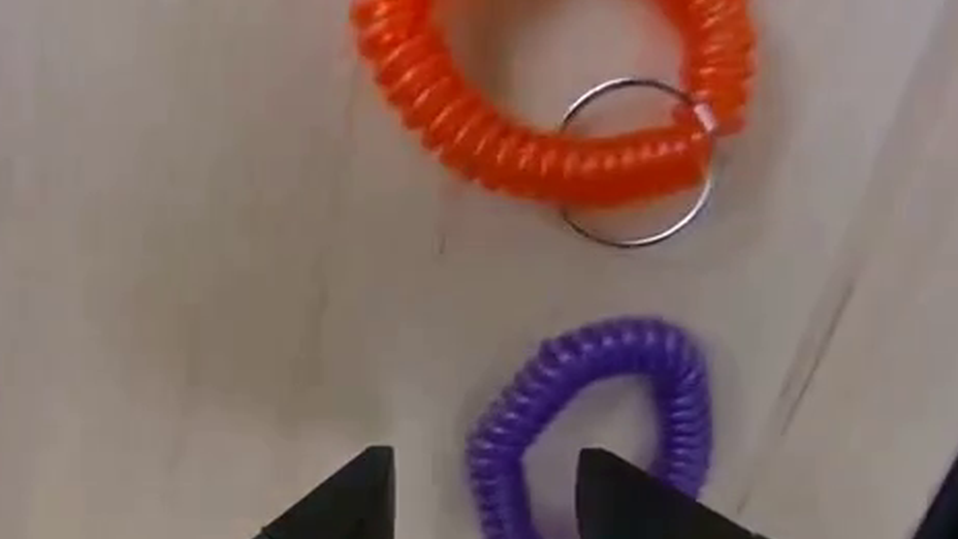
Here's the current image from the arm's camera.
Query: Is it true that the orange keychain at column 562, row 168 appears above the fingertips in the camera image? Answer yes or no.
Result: Yes
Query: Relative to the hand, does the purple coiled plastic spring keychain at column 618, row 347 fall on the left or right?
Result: Right
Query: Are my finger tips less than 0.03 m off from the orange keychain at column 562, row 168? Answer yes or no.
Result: No
